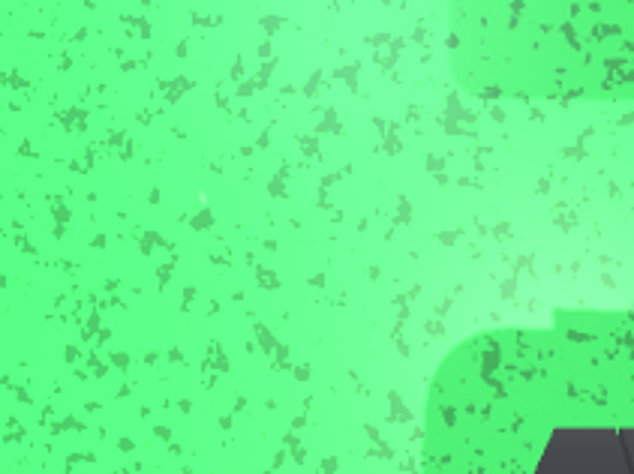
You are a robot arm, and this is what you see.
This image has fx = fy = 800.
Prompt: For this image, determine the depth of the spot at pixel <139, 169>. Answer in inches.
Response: 6.2 in

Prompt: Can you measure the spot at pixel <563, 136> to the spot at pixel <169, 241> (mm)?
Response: 74 mm

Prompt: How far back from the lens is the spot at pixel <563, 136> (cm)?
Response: 13.0 cm

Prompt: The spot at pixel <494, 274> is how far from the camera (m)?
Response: 0.135 m

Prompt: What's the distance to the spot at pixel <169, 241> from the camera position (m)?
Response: 0.155 m

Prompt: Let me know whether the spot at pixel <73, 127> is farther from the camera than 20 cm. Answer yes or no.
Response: no

